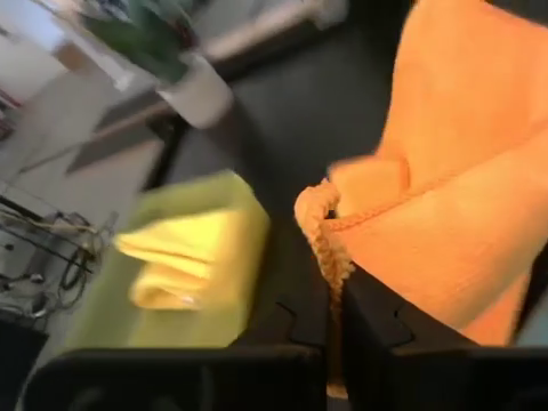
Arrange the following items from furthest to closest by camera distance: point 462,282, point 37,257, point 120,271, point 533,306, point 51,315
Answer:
point 37,257 > point 51,315 > point 120,271 > point 533,306 > point 462,282

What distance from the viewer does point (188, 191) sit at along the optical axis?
1.394 feet

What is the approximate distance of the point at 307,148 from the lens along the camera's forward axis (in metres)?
0.445

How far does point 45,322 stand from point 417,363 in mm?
2770

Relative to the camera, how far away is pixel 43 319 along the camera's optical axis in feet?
7.647

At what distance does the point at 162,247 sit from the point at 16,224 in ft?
10.222

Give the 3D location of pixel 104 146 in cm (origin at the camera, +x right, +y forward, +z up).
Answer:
(-153.4, 344.3, 53.4)

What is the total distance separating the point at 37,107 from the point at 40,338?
3473 millimetres

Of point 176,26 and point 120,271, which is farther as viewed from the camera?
point 176,26

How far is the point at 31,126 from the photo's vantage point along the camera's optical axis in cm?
447.4

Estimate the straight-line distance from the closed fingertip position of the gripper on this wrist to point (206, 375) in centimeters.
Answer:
7.7

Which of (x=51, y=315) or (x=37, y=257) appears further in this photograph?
(x=37, y=257)

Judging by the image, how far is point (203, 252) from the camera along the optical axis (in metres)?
0.384

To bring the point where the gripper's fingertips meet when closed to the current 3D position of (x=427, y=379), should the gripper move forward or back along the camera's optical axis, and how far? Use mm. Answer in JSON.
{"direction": "back", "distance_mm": 64}

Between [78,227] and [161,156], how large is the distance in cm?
245.0

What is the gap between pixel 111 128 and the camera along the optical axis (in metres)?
3.619

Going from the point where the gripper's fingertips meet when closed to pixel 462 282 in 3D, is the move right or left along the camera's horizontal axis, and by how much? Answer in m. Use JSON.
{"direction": "right", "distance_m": 0.050}

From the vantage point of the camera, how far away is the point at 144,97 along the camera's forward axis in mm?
3603

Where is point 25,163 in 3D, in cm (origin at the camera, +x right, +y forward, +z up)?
(-274.7, 423.4, 46.1)

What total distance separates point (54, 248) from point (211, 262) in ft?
9.482

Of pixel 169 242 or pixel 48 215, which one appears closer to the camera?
pixel 169 242

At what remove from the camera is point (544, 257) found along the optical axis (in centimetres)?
23.6

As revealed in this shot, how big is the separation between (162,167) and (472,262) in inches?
22.47

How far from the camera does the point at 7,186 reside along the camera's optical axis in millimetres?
3770

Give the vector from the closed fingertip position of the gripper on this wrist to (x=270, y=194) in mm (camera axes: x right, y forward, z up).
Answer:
(-21, 331, 33)

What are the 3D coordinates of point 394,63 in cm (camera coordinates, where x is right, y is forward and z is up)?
(14.7, 44.3, 17.3)

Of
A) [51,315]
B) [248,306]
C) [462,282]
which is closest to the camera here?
[462,282]
